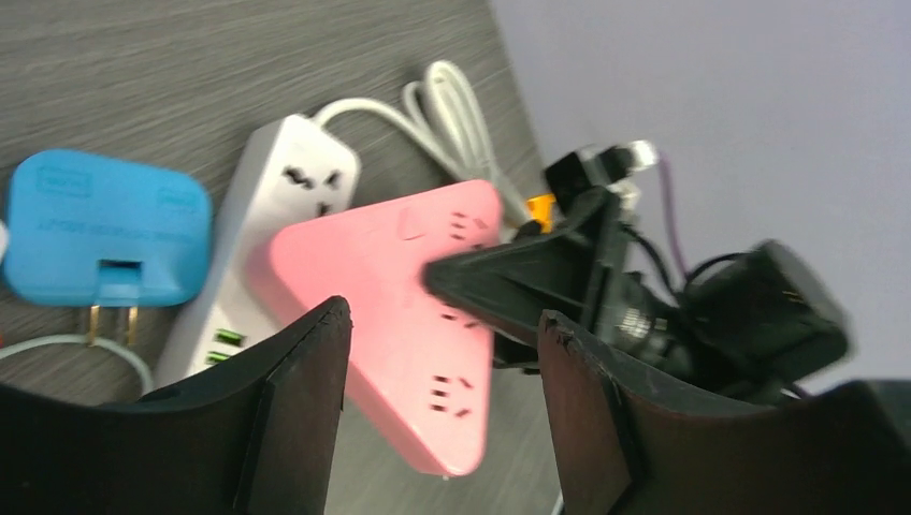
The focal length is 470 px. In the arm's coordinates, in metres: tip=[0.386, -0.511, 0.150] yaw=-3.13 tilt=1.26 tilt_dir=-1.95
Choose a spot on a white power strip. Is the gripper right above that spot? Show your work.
White power strip: at (299, 168)
Going straight down, the gripper lands at: (246, 329)
Offset right in the picture ≈ 0.002 m
Offset up in the picture ≈ 0.076 m
Picture right, in the arm's axes = (cos(yaw), sin(yaw)) = (cos(-3.13), sin(-3.13)) = (-1.000, -0.012)
Picture up, in the arm's axes = (-sin(yaw), cos(yaw)) = (0.012, -1.000)
Move = offset right × picture right + offset up × picture up = 0.002 × (-1.000, -0.012) + 0.076 × (0.012, -1.000) = (-0.001, -0.076) m
New position = tip + move = (0.386, -0.511) + (-0.001, -0.076) = (0.385, -0.587) m
Length of the move = √((-0.001)² + (-0.076)²) = 0.076 m
Lined up (within 0.02 m)? 0.076 ≥ 0.02, so no
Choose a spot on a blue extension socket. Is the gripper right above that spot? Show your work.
Blue extension socket: at (109, 217)
Going straight down, the gripper lands at: (246, 329)
Offset right in the picture ≈ -0.068 m
Offset up in the picture ≈ 0.039 m
Picture right, in the arm's axes = (cos(yaw), sin(yaw)) = (cos(-3.13), sin(-3.13)) = (-1.000, -0.012)
Picture up, in the arm's axes = (-sin(yaw), cos(yaw)) = (0.012, -1.000)
Move = offset right × picture right + offset up × picture up = -0.068 × (-1.000, -0.012) + 0.039 × (0.012, -1.000) = (0.068, -0.038) m
New position = tip + move = (0.386, -0.511) + (0.068, -0.038) = (0.454, -0.549) m
Length of the move = √(0.068² + (-0.038)²) = 0.078 m
Lined up (within 0.02 m)? 0.078 ≥ 0.02, so no
